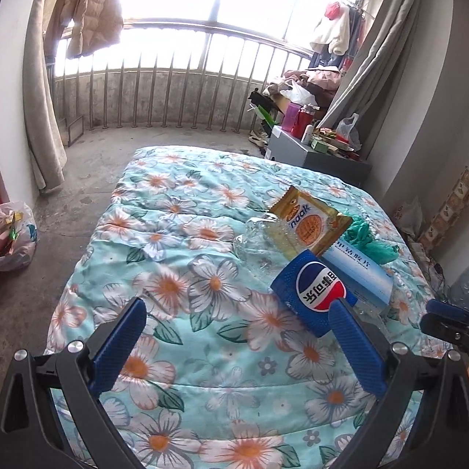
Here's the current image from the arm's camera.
> As a diptych made by cutting this image in two, which panel shows the gold biscuit wrapper, left or right?
right
> Which statement about distance from the camera is false: the bottle at (307, 136) is nearer or the gold biscuit wrapper is nearer?
the bottle is nearer
